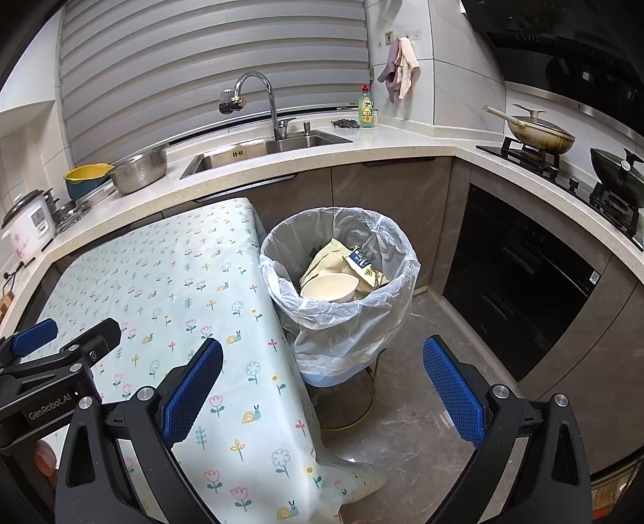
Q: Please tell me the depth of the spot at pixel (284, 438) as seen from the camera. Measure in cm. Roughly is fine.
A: 18
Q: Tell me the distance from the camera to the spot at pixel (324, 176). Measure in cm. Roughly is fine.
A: 69
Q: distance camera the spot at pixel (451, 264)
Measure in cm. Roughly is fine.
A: 102
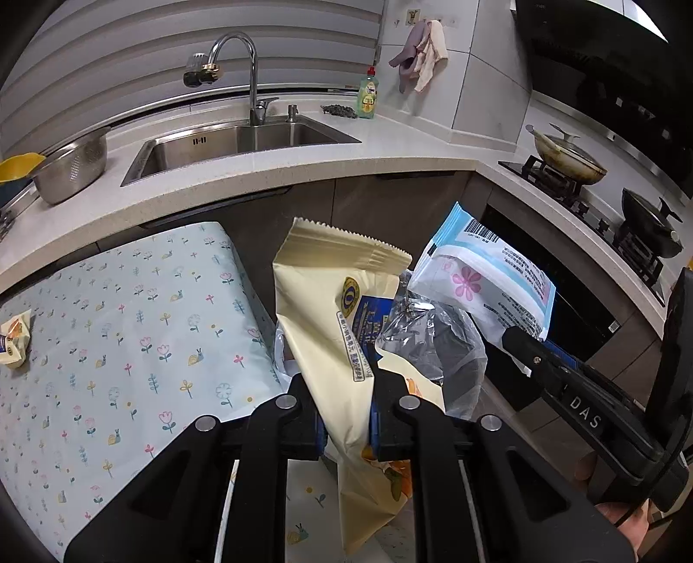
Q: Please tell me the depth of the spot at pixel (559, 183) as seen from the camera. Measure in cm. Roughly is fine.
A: 70
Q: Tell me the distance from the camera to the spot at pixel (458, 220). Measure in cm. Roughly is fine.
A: 18
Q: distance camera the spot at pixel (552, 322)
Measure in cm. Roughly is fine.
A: 65
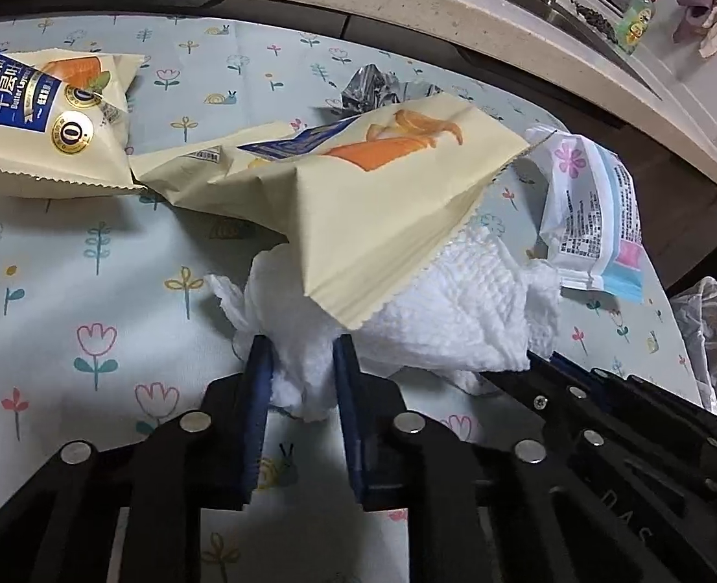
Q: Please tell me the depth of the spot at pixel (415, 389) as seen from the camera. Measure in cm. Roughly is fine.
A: 15
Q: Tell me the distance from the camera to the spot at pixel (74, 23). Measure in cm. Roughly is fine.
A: 19
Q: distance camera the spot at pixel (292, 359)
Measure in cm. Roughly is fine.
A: 12
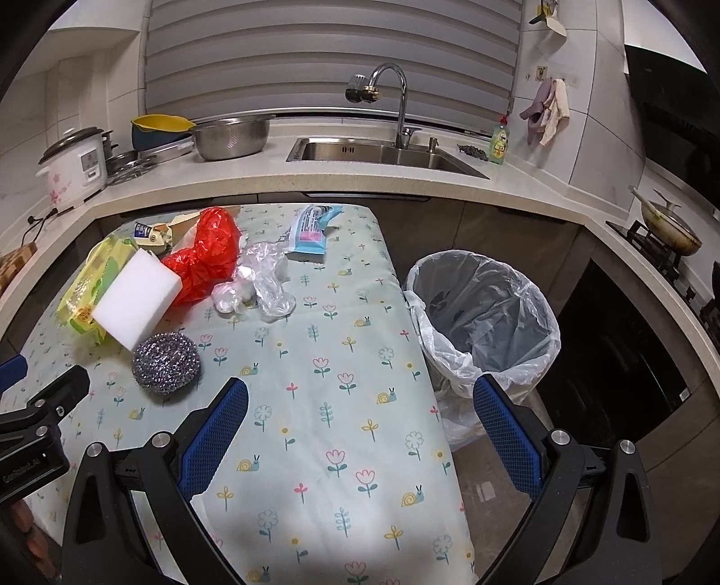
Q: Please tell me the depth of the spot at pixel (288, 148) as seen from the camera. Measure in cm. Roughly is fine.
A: 75
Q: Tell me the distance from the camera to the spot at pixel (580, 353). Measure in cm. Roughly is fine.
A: 76
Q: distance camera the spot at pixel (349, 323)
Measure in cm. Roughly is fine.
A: 31
